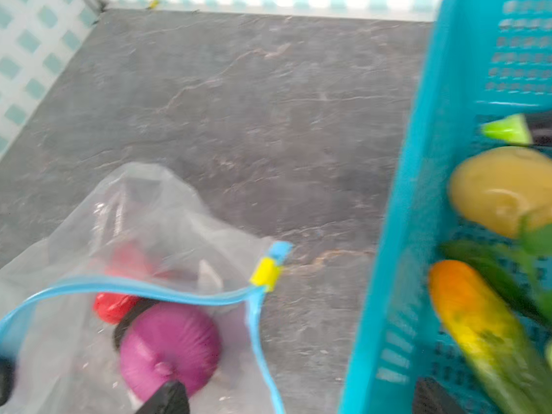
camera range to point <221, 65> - 0.491 metres.
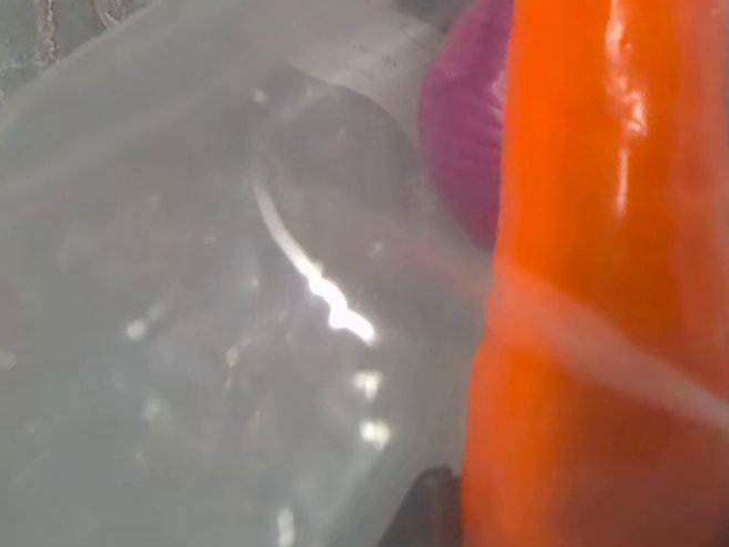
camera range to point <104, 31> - 0.233 metres.
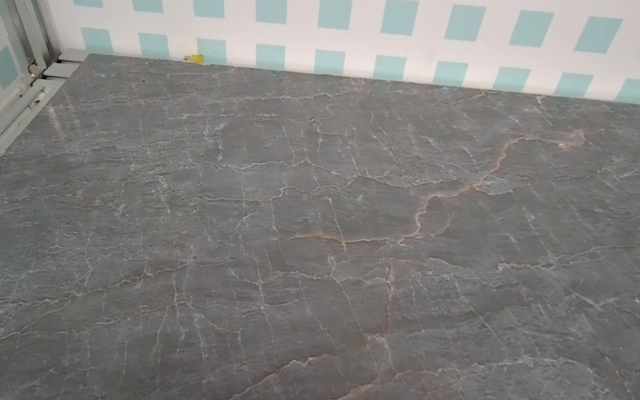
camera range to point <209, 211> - 0.275 metres.
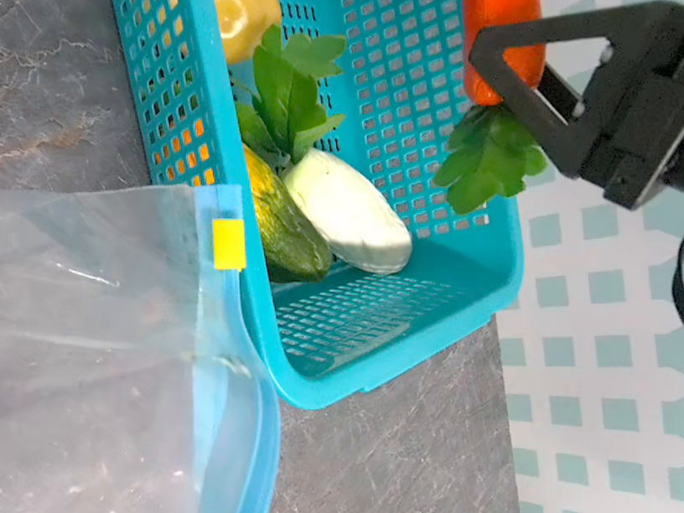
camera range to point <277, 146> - 0.351 metres.
